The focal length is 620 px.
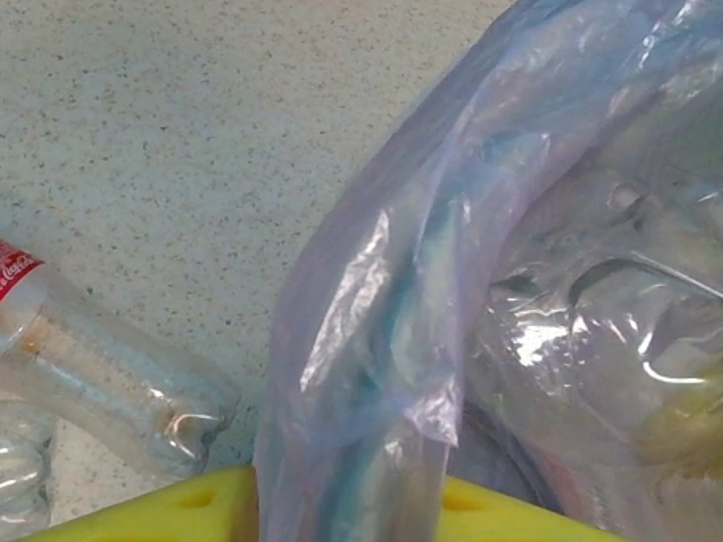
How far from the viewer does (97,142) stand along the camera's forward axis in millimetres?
372

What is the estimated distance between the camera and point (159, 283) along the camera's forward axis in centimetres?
35.3

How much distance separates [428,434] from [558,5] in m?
0.074

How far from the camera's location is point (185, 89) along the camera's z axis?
0.410 meters

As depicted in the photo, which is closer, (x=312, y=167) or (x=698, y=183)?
(x=698, y=183)

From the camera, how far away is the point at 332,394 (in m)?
0.074

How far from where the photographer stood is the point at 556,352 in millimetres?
219

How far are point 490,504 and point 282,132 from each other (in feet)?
1.237

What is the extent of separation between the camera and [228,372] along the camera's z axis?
34.8 cm

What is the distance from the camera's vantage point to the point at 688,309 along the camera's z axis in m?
0.218

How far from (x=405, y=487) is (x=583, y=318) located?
16.0 centimetres

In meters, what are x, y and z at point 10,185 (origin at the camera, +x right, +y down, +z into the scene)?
(-0.202, -0.049, 0.341)

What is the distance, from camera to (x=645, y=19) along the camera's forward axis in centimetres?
11.0

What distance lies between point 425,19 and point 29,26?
307mm

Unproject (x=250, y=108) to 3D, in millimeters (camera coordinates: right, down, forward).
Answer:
(-77, -112, 424)

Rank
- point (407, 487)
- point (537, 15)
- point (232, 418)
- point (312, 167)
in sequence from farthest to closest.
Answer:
point (312, 167), point (232, 418), point (537, 15), point (407, 487)

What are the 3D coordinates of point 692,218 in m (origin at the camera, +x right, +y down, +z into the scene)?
(0.102, -0.016, 0.198)

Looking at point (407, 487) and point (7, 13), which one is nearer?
point (407, 487)

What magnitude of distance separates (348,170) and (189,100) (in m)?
0.118

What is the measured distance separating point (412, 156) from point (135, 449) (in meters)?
0.282

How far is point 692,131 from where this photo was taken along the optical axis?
0.531ft

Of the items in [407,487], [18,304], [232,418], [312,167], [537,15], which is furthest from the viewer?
[312,167]

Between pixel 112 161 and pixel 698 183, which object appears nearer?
pixel 698 183
